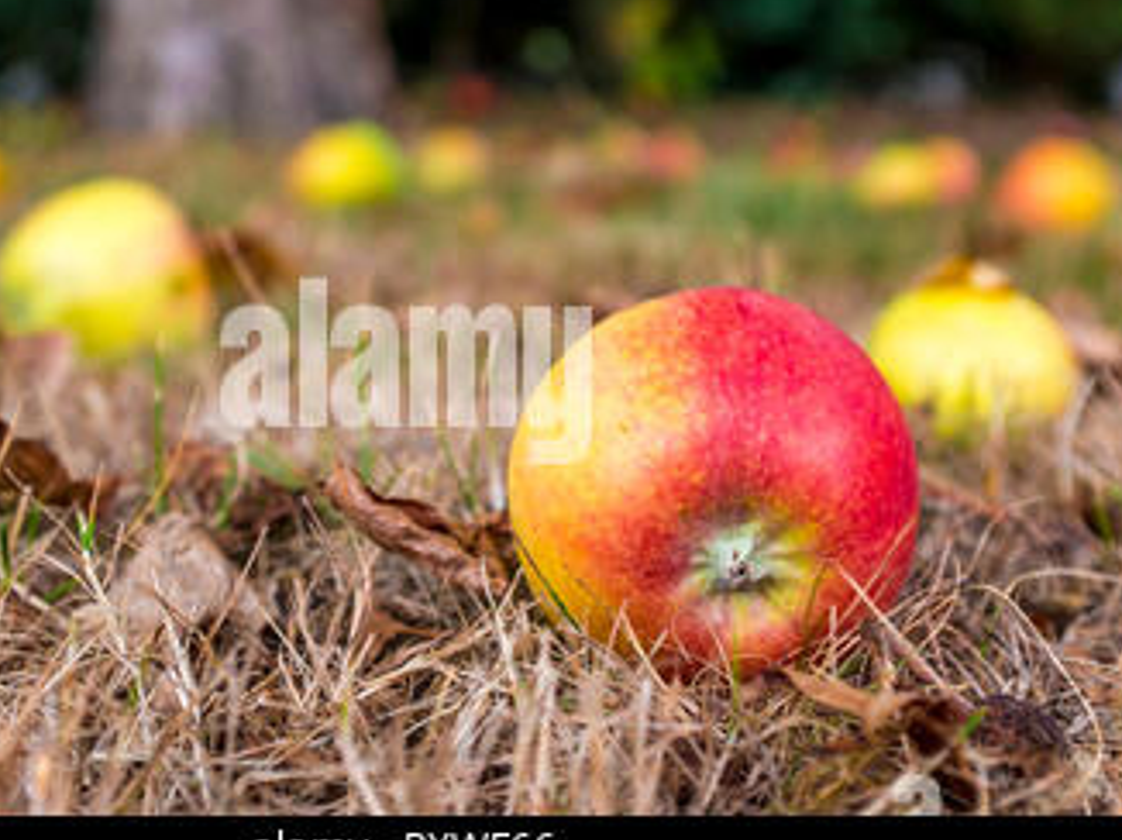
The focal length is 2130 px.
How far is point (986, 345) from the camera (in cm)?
55.1
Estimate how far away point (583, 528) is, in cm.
39.4
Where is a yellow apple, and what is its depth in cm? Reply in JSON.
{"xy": [104, 273], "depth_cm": 63.5}
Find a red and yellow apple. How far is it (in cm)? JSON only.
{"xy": [714, 483], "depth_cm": 38.6}
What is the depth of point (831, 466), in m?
0.389
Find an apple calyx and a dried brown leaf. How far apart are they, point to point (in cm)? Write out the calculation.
Apple calyx: pixel (745, 559), depth ≈ 39.2 cm
Dried brown leaf: pixel (425, 535), depth ≈ 43.6 cm
Gap in the image plane ≈ 5.9 cm
Depth gap = 43.6 − 39.2 = 4.4 cm
Straight-line distance = √(gap in the image plane² + depth gap²) = √(5.9² + 4.4²) = 7.4 cm
